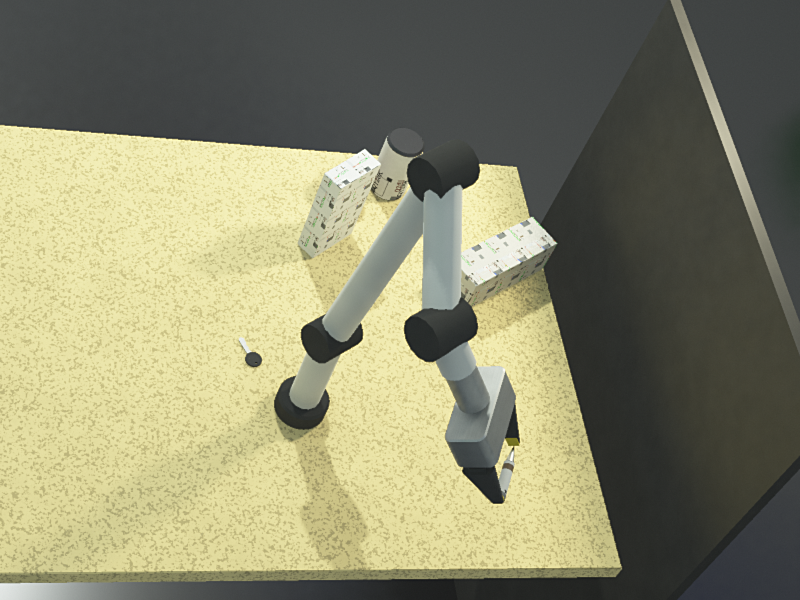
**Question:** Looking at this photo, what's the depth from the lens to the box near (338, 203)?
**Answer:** 8.2 feet

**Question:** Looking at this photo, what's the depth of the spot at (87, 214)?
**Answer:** 8.3 feet

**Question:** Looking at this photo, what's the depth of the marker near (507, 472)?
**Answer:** 6.9 feet

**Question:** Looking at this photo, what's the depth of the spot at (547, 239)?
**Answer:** 8.8 feet

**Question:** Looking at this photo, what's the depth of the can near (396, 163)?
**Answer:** 8.7 feet

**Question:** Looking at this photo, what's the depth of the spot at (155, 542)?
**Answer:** 7.3 feet

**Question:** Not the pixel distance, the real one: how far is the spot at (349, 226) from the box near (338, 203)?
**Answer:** 0.4 feet

